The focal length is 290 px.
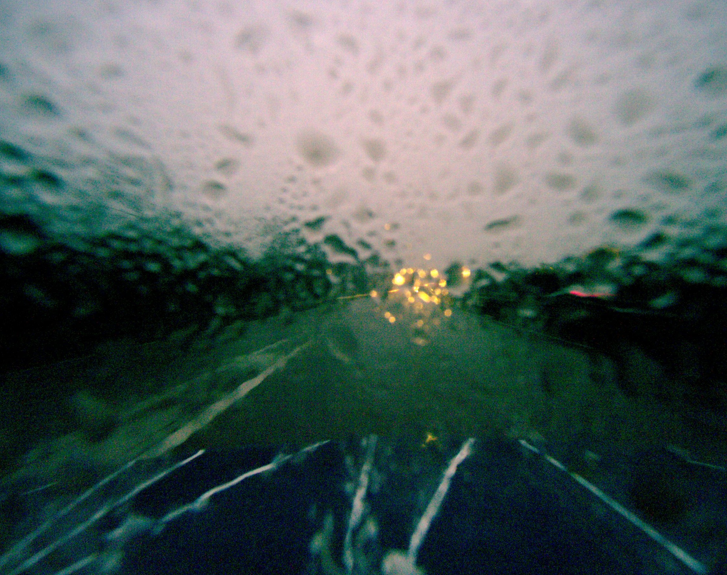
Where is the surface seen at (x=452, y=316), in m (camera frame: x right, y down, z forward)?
(5.15, 1.66, 16.34)

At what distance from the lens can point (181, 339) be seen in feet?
37.5

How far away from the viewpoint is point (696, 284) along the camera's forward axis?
74.7 ft

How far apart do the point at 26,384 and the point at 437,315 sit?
15.5 metres

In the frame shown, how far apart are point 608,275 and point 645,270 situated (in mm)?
3538

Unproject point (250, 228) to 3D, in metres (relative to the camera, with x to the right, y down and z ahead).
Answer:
(-22.16, -11.59, 58.19)

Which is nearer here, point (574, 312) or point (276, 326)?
point (574, 312)

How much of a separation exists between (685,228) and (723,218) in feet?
11.6

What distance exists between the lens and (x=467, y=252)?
3.49 m

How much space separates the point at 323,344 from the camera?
9.05m

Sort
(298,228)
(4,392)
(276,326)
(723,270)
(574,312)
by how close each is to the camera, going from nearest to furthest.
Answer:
(4,392)
(574,312)
(276,326)
(723,270)
(298,228)

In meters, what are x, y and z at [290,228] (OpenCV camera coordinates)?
(-14.38, -11.69, 58.61)

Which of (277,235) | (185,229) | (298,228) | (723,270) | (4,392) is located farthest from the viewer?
(277,235)

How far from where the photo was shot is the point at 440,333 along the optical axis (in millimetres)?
10464

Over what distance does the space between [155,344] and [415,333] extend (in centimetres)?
919

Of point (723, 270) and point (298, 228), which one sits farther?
point (298, 228)

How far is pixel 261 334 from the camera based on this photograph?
11.8m

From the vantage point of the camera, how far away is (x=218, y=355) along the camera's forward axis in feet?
26.3

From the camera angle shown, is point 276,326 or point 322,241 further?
point 322,241

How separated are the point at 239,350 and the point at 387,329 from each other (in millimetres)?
5707

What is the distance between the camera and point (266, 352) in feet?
26.7

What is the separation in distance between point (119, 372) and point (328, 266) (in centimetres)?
4264

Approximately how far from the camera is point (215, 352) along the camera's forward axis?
8.55 metres
